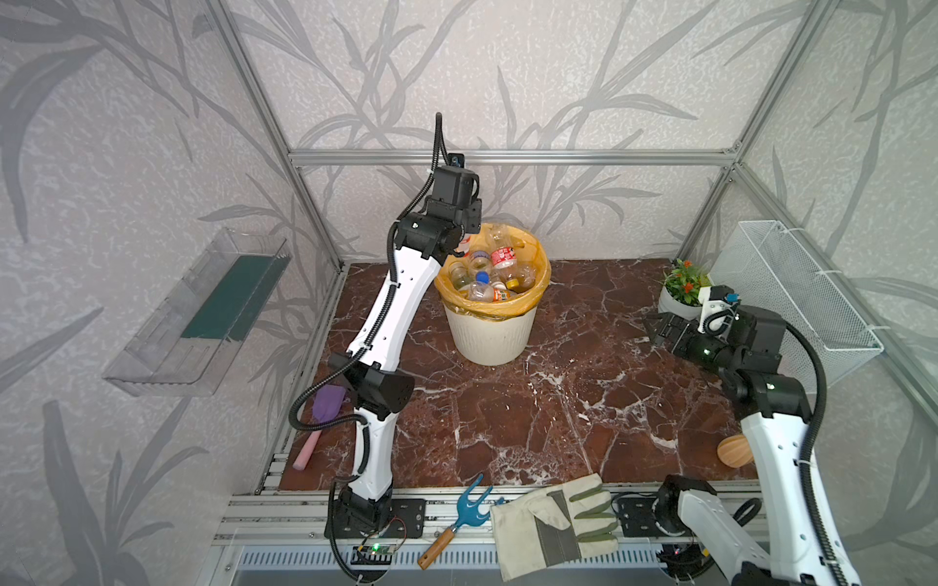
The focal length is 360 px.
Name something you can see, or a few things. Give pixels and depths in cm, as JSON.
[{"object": "beige green work glove", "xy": [575, 518], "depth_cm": 74.1}]
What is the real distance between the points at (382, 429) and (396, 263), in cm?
26.8
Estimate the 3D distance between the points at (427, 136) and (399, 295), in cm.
58.2
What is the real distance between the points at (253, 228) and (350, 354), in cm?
55.8
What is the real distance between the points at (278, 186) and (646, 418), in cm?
112.1
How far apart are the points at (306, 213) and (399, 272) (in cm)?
71.6
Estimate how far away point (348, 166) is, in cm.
99.6
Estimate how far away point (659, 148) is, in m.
0.966
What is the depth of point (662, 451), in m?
0.842
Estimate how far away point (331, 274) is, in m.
1.258
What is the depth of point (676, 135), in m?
0.940
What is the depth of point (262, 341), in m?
0.893
